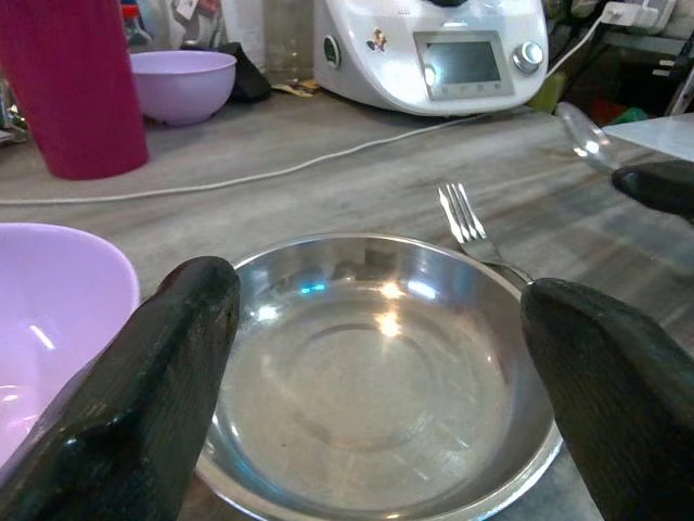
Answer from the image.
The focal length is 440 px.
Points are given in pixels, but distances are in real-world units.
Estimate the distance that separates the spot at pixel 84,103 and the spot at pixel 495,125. 44.1 cm
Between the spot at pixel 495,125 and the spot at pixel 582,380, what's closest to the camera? the spot at pixel 582,380
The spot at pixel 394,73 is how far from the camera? 49.3 cm
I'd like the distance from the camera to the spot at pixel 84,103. 34.4 cm
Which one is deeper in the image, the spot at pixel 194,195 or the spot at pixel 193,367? the spot at pixel 194,195
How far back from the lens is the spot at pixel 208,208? 33.8 cm
